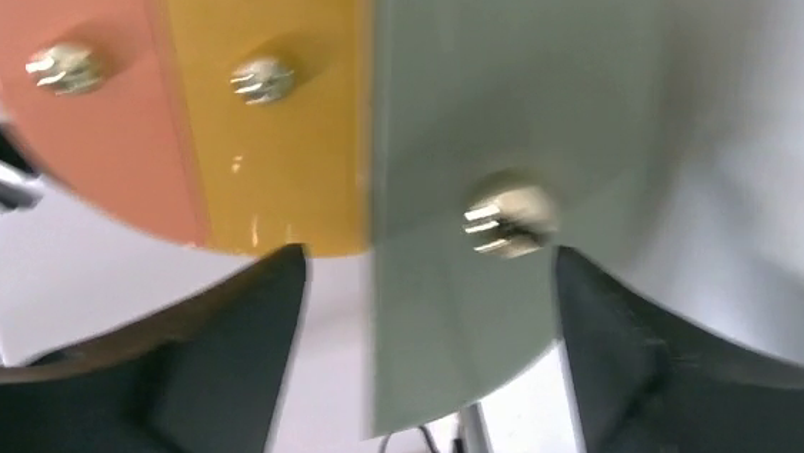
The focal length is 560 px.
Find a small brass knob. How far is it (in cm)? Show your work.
Position in the image: (67, 69)
Edges: (64, 43), (64, 93)
Size in the image = 93 - 43 = 50 px
Actual size ~ 2.0 cm
Depth = focal length * actual size / size in the image = 560 * 2.0 / 50 = 22.4 cm
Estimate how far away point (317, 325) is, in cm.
73.1
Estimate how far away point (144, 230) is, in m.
0.286
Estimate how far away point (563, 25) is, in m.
0.127
